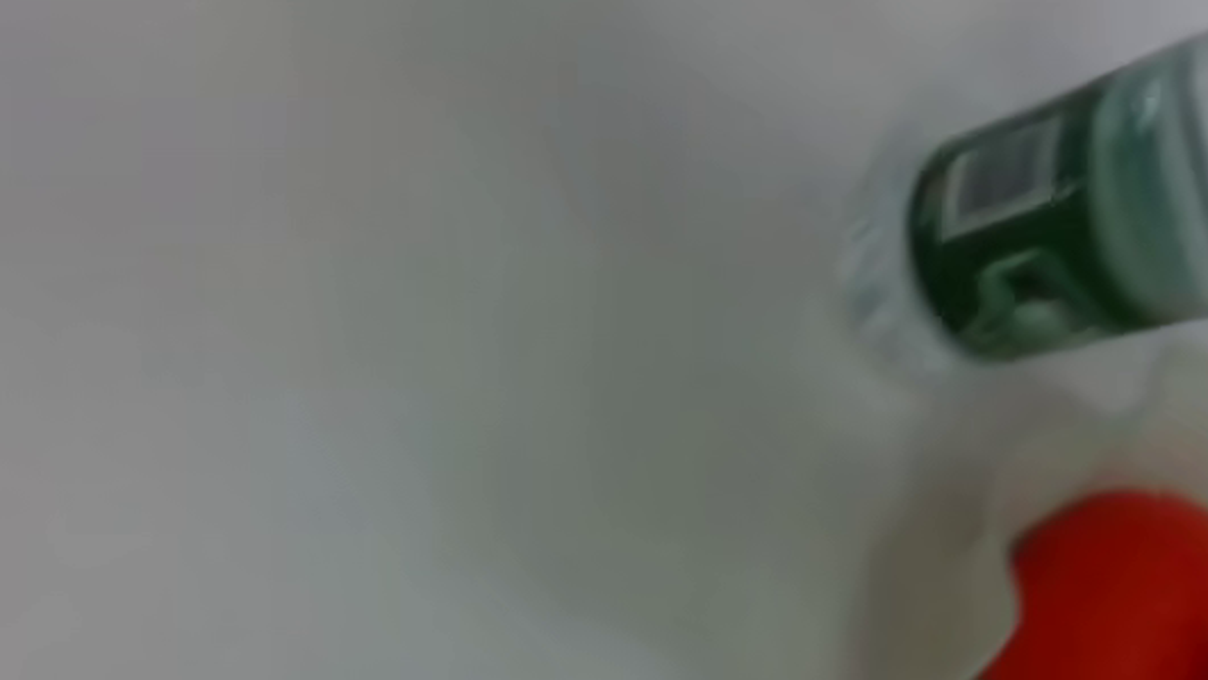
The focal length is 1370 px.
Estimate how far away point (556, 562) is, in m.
0.317
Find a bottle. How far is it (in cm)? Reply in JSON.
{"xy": [1090, 214], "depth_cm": 29.5}
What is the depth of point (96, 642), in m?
0.261
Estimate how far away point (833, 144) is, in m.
0.377
